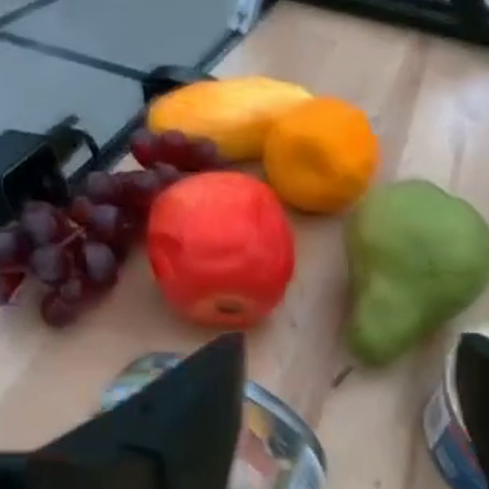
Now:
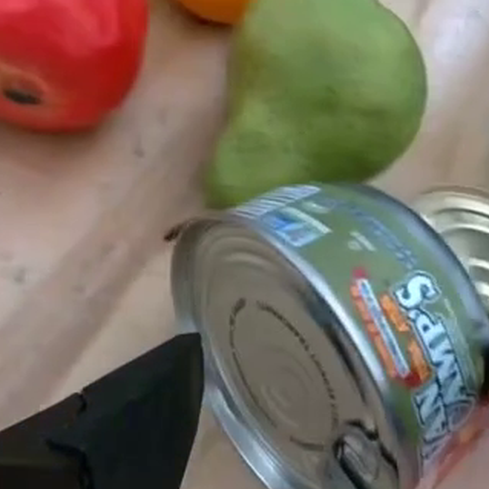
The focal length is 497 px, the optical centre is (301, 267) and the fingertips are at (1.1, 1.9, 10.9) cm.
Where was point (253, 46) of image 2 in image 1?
[371, 244]
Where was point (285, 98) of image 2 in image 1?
[402, 275]
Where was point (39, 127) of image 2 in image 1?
[237, 325]
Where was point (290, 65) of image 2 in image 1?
[400, 252]
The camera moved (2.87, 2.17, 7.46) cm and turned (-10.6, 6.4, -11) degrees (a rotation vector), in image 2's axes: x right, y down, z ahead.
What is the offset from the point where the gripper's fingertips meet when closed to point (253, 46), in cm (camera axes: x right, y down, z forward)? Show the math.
In image 1: (371, 244)
Lens distortion: small
With the camera's turn undone = (371, 244) rotated by (10.6, -6.4, 11) degrees = (328, 160)
Shift in y = 160 - 46 = 114 px
Pixels from centre = 160 - 267 = -107 px
Depth = (focal length * move down - pixels from centre * move ahead) / shift = (497 * 2.17 - (-107) * 7.46) / 114 = (1078.49 - (-798.22)) / 114 = 1876.71 / 114 = 16.5 cm
Right of the camera = (x - centre x) * depth / focal length = (253 - 301) * 16.5 / 497 = -1.6 cm
Down from the camera = (y - centre y) * depth / focal length = (46 - 267) * 16.5 / 497 = -7.3 cm
From the fingertips = (right, down, depth) - fingertips = (-1.6, -7.3, 16.5) - (1.1, 1.9, 10.9) = (-2.7, -9.2, 5.6) cm
If I closed now, would that point be between the fingertips? no
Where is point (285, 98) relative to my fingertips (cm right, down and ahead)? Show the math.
In image 1: (402, 275)
Lens distortion: small
With the camera's turn undone = (402, 275) rotated by (10.6, -6.4, 11) degrees = (352, 197)
Shift in y = 197 - 98 = 99 px
Pixels from centre = 197 - 267 = -70 px
Depth = (focal length * move down - pixels from centre * move ahead) / shift = (497 * 2.17 - (-70) * 7.46) / 99 = (1078.49 - (-522.2)) / 99 = 1600.69 / 99 = 16.2 cm
Right of the camera = (x - centre x) * depth / focal length = (285 - 301) * 16.2 / 497 = -0.5 cm
Down from the camera = (y - centre y) * depth / focal length = (98 - 267) * 16.2 / 497 = -5.5 cm
From the fingertips = (right, down, depth) - fingertips = (-0.5, -5.5, 16.2) - (1.1, 1.9, 10.9) = (-1.6, -7.4, 5.3) cm
If I closed now, would that point be between the fingertips? no
